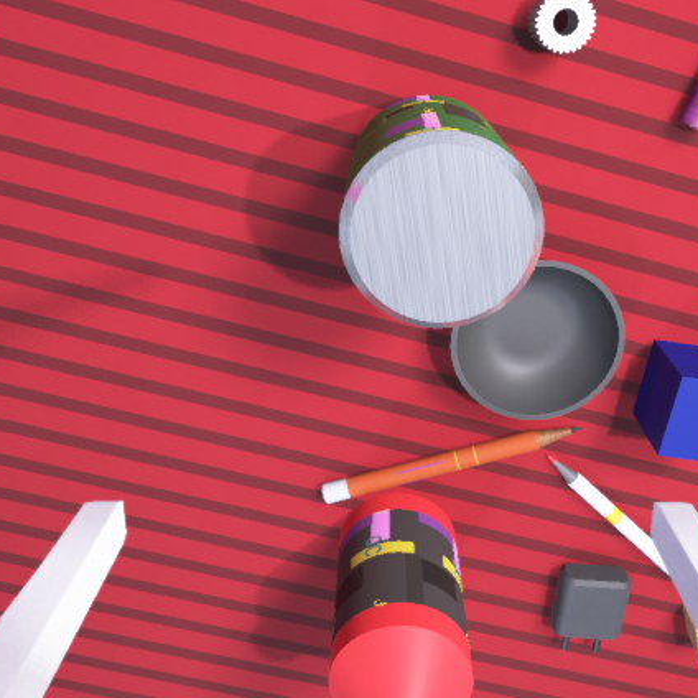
the marker located at column 442, row 463 from gripper fingertips (cm):
32.5
the bowl located at column 542, row 346 from gripper fingertips (cm):
31.1
the can located at column 438, row 214 from gripper fingertips (cm):
17.9
the bottle located at column 399, row 604 from gripper fingertips (cm):
27.6
the gear located at column 573, row 27 from gripper fingertips (cm):
29.1
pixel column 573, row 652 from gripper fingertips (cm):
43.7
